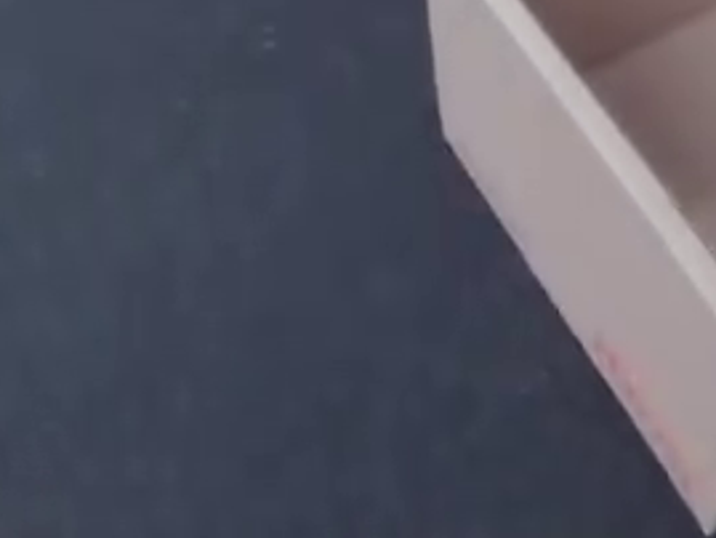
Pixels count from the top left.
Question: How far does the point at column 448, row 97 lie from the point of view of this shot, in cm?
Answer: 36.2 centimeters.

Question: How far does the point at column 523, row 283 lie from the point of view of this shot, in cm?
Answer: 36.5 centimeters.

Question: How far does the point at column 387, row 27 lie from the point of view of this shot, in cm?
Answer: 40.3 centimeters.

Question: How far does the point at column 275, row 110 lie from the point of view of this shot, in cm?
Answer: 39.3 centimeters.

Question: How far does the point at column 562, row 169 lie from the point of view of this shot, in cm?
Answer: 30.7 centimeters.

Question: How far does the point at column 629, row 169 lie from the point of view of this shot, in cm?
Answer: 27.6 centimeters.

